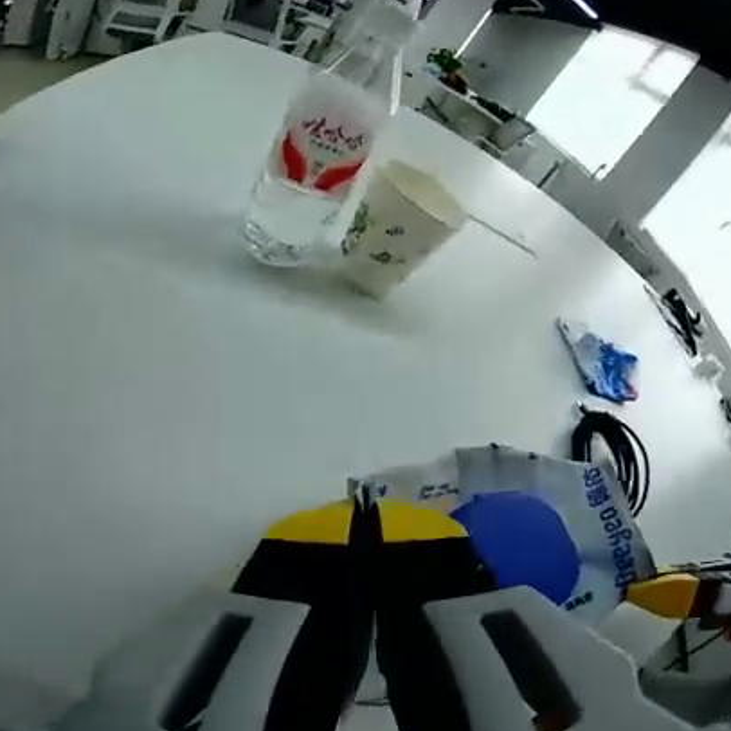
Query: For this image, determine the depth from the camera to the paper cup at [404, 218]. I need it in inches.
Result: Estimated at 8.7 inches.
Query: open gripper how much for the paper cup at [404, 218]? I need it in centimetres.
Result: Somewhere near 5.4 centimetres.
